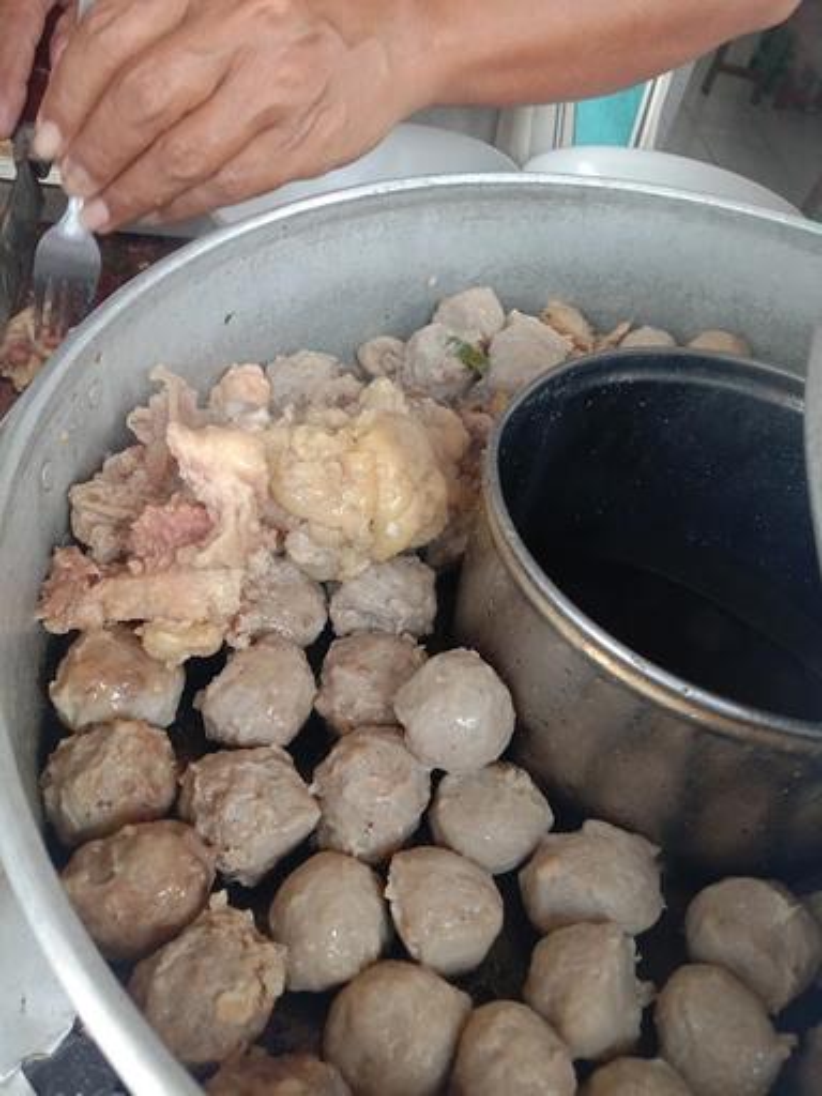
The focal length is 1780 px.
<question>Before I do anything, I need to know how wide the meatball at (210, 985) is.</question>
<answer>~4.1 cm</answer>
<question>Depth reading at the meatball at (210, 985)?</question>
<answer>~50.3 cm</answer>
